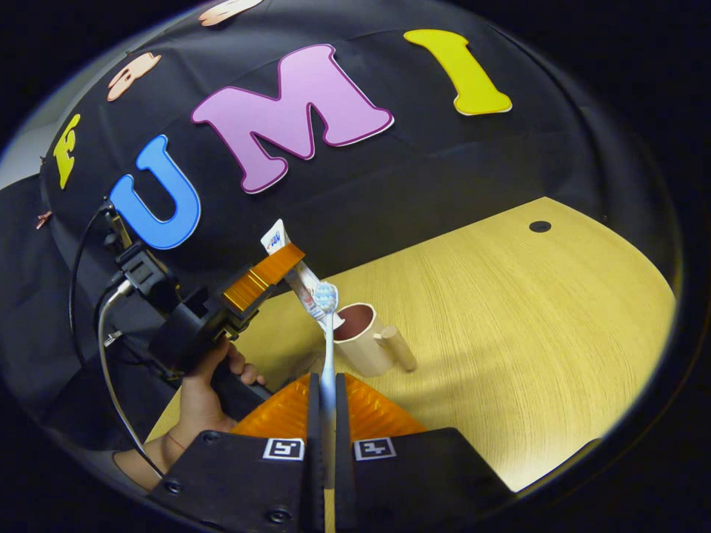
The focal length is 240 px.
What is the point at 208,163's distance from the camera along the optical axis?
1.362 ft

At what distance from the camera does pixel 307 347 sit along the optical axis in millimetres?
439

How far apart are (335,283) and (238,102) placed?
55.9cm

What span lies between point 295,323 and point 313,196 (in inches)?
13.28

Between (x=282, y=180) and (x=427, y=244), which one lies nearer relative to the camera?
(x=282, y=180)

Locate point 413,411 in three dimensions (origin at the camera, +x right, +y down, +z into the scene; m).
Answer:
(0.077, 0.195, 0.233)

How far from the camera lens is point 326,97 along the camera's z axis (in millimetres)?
356

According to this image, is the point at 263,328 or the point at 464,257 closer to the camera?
the point at 464,257

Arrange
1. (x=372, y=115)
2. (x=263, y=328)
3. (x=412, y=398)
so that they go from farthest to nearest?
(x=263, y=328)
(x=372, y=115)
(x=412, y=398)

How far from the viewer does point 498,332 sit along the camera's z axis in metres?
0.272

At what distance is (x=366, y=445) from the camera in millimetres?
64

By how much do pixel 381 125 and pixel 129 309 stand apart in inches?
42.92

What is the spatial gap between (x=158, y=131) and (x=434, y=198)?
27.65 inches

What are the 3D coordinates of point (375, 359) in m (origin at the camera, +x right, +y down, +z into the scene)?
(0.030, 0.137, 0.290)

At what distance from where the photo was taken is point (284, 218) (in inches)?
20.74

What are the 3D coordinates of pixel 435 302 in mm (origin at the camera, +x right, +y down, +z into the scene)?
(139, 68, 390)

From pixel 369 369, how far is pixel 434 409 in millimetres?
113

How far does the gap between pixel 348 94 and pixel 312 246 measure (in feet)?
1.365

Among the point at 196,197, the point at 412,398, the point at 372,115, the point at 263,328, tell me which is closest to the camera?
the point at 412,398

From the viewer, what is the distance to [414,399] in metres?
0.248

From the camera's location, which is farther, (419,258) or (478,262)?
(419,258)

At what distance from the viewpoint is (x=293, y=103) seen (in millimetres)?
358

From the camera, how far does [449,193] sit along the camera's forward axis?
1.627 ft
